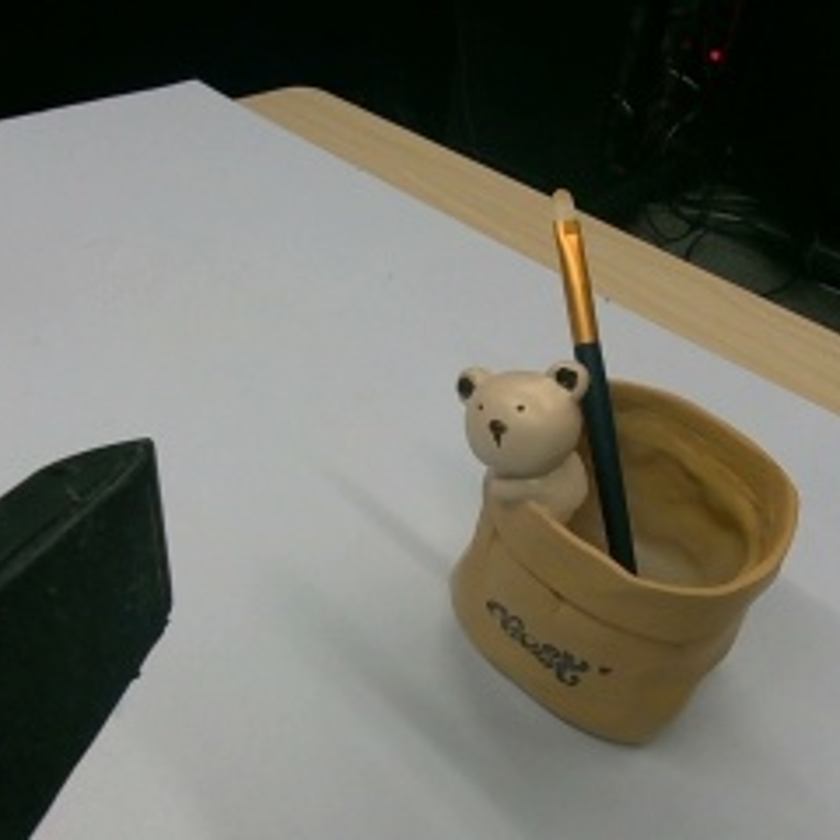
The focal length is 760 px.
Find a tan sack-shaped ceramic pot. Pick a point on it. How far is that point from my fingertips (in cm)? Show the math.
Where the fingertips would meet: at (527, 463), depth ≈ 11.2 cm
Tan sack-shaped ceramic pot: at (600, 638), depth ≈ 18.7 cm
Ahead = object depth - fingertip depth = 18.7 - 11.2 = 7.5 cm
Right of the fingertips ≈ 2.4 cm
Down from the fingertips ≈ 4.8 cm
Total distance = √(ahead² + right² + down²) = √(7.5² + 2.4² + 4.8²) = 9.2 cm
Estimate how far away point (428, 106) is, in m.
1.561
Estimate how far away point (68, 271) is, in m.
0.384
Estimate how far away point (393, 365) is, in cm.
34.3
